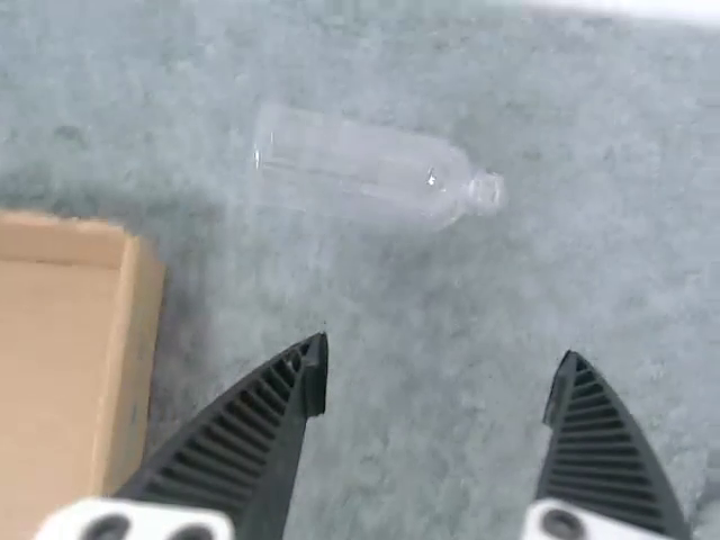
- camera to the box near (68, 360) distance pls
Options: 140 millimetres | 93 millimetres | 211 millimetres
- 211 millimetres
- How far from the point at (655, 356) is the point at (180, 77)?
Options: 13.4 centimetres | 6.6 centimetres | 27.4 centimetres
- 27.4 centimetres
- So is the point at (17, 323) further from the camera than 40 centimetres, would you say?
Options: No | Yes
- No
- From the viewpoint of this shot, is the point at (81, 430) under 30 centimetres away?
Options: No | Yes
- Yes
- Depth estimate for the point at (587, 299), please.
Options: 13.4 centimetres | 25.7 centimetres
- 25.7 centimetres
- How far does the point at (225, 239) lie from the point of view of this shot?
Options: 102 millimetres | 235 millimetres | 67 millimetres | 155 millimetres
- 235 millimetres
